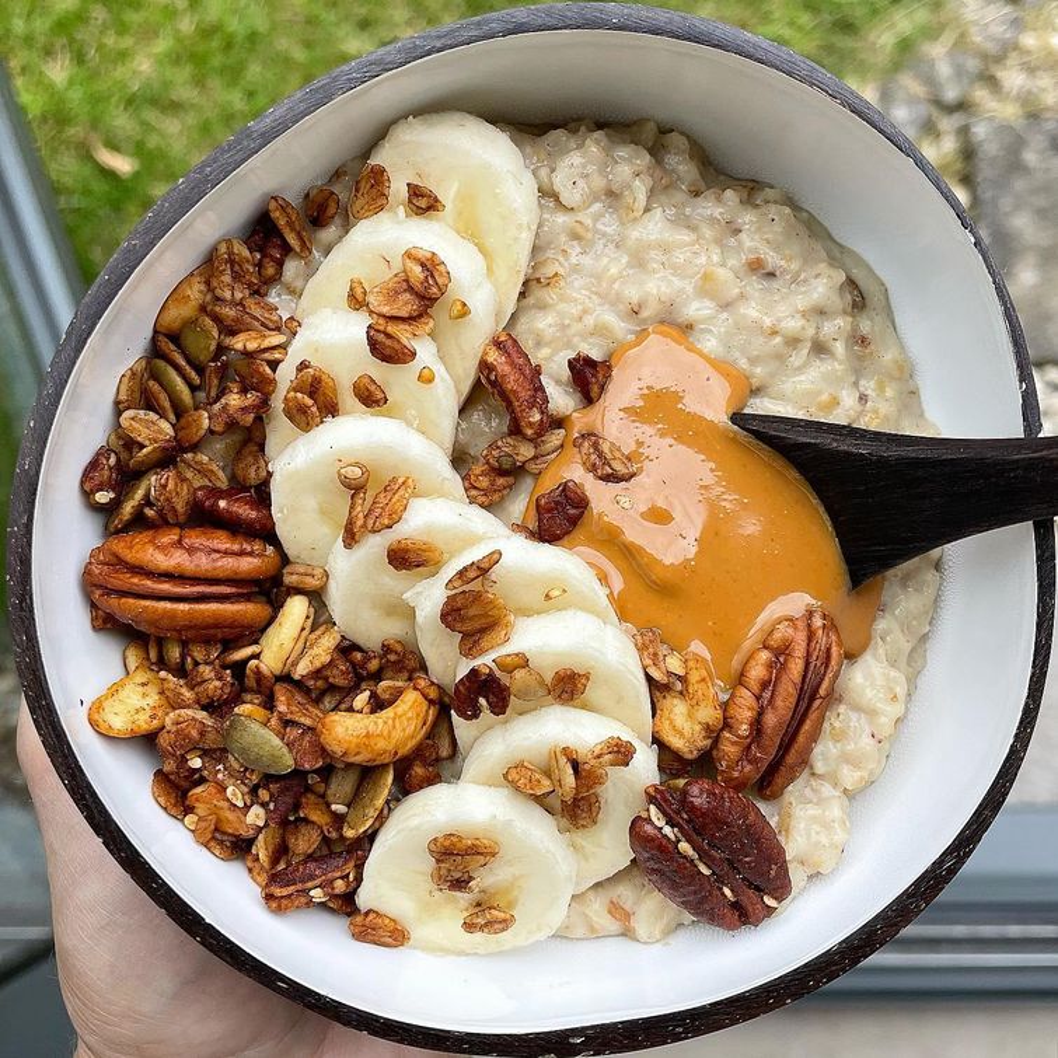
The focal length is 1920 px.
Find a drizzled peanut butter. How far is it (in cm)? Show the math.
Position in the image: (699, 510)
Opposite edges: (613, 356), (851, 653)
Apparent size = √((851 - 613)² + (653 - 356)²) = 381 px
Physical size ≈ 6.1 cm
Depth = focal length × physical size / apparent size = 1920 × 6.1 / 381 = 30.7 cm
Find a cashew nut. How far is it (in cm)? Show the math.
Position in the image: (379, 730)
Opposite edges: (324, 746), (436, 713)
Apparent size = √((436 - 324)² + (746 - 713)²) = 117 px
Physical size ≈ 1.8 cm
Depth = focal length × physical size / apparent size = 1920 × 1.8 / 117 = 29.5 cm
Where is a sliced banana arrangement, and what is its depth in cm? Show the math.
Position in the image: (447, 568)
Opposite edges: (384, 140), (503, 946)
Apparent size = √((503 - 384)² + (946 - 140)²) = 815 px
Physical size ≈ 12.6 cm
Depth = focal length × physical size / apparent size = 1920 × 12.6 / 815 = 29.7 cm
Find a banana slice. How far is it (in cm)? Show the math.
Position in the image: (491, 883)
Opposite edges: (365, 863), (575, 877)
Apparent size = √((575 - 365)² + (877 - 863)²) = 210 px
Physical size ≈ 3.2 cm
Depth = focal length × physical size / apparent size = 1920 × 3.2 / 210 = 29.3 cm
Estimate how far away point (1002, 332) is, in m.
0.301
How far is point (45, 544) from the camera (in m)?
0.289
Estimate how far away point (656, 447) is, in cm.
30.7
